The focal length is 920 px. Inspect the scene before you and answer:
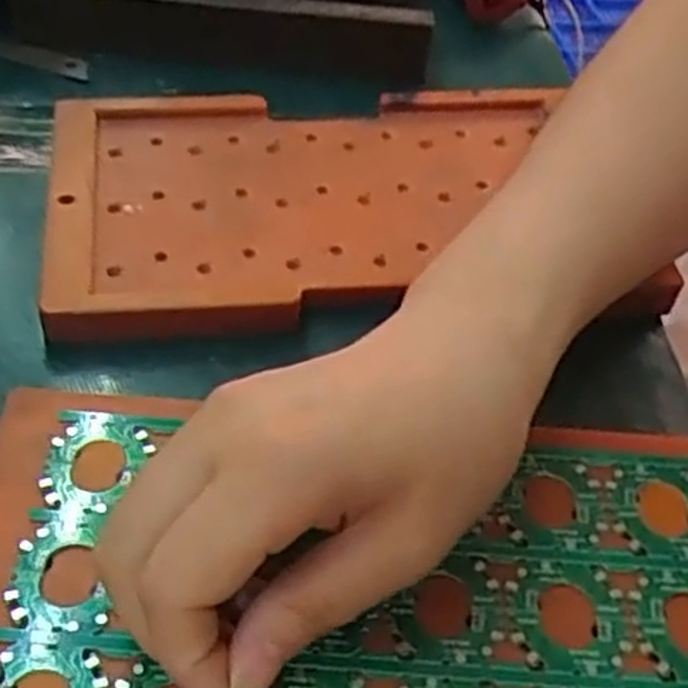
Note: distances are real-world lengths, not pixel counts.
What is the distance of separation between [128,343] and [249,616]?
0.145m

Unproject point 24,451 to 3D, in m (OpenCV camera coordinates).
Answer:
(-0.098, 0.033, 0.274)

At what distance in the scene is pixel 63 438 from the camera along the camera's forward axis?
0.908ft

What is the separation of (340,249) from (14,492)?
0.530 ft

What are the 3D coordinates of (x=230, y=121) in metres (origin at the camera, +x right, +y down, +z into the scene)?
(-0.050, -0.098, 0.417)

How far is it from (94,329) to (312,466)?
152 mm

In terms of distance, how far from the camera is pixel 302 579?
0.707 feet

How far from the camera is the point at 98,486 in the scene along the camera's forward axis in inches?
10.56

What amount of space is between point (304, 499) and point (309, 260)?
17.0cm

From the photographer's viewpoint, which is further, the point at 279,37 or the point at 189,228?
the point at 279,37

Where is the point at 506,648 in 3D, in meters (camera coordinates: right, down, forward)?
(0.043, 0.081, 0.241)

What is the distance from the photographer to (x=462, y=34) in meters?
0.496

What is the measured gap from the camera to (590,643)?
0.805ft

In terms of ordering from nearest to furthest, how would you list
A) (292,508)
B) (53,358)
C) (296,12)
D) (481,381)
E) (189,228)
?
(292,508), (481,381), (53,358), (189,228), (296,12)

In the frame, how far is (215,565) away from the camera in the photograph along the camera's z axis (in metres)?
0.198

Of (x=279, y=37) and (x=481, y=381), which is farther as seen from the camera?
(x=279, y=37)

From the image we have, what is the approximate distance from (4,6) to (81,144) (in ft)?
0.415

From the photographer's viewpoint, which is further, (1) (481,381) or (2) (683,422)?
(2) (683,422)

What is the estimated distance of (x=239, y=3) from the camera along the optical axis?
463mm

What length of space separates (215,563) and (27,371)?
151 mm

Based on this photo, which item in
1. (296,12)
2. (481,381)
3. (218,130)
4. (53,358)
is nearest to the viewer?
(481,381)

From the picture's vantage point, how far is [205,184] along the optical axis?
0.385 m

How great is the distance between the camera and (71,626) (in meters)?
0.231
